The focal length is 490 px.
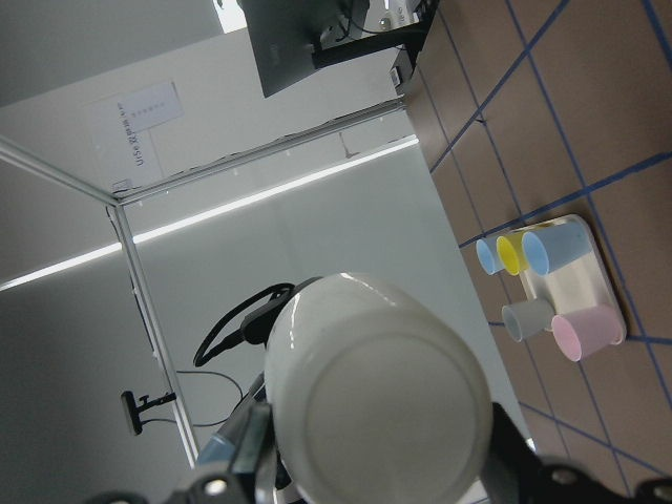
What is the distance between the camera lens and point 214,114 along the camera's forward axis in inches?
107.33

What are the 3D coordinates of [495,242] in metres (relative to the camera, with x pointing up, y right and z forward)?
(0.021, 0.322, 1.003)

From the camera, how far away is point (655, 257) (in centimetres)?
64.8

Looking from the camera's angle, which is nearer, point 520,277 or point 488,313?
point 520,277

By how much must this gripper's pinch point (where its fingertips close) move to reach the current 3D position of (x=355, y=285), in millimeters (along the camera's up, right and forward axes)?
(46, -6, 5)

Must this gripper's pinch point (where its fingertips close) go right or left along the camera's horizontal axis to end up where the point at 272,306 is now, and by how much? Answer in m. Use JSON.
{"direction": "left", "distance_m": 0.069}

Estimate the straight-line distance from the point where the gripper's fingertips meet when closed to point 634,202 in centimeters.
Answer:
63.2

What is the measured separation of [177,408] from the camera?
1.429 meters

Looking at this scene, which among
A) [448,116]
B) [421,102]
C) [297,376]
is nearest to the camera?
[297,376]

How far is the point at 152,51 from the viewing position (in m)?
2.774

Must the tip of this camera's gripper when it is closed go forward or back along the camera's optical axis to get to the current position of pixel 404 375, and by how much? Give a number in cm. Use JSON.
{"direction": "back", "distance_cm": 2.4}

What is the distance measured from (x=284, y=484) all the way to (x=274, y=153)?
4.141 feet

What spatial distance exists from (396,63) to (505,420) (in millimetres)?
1425

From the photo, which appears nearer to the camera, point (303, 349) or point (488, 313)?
point (303, 349)

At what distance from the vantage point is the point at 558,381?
110.6 cm

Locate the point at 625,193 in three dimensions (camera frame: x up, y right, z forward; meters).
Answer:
(0.079, 0.389, 0.661)

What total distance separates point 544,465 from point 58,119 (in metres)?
3.171

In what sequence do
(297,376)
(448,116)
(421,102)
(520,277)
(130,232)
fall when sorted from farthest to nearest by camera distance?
(130,232) > (421,102) > (448,116) > (520,277) > (297,376)

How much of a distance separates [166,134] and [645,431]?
8.482 ft

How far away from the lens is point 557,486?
0.341 feet

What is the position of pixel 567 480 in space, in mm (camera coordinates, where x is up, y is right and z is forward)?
(-49, 50, 105)

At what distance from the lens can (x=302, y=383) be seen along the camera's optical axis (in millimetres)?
134

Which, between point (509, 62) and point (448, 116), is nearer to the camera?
point (509, 62)

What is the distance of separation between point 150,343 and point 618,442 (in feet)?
3.931

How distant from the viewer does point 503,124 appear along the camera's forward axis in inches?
36.28

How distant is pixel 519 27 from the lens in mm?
763

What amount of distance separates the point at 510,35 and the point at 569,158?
8.83 inches
